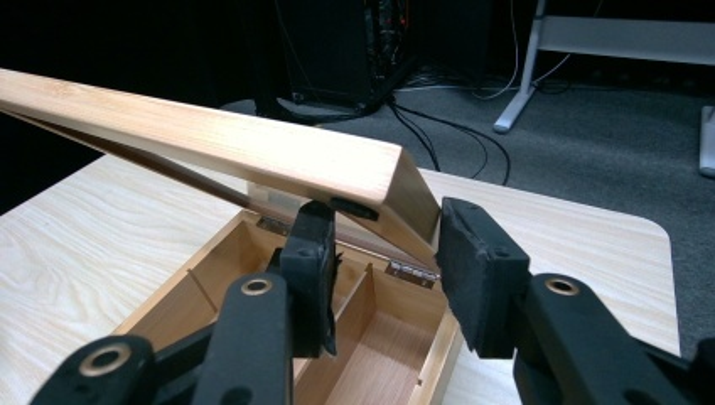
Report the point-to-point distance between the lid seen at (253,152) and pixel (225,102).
193.5 cm.
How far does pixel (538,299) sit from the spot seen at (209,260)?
30.8 cm.
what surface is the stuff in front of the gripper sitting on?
a light wood-grain tabletop
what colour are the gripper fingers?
black or dark grey
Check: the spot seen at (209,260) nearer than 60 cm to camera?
Yes.
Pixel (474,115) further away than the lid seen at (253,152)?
Yes.
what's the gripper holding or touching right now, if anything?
It has the corner of the wooden box's raised lid between its fingers.
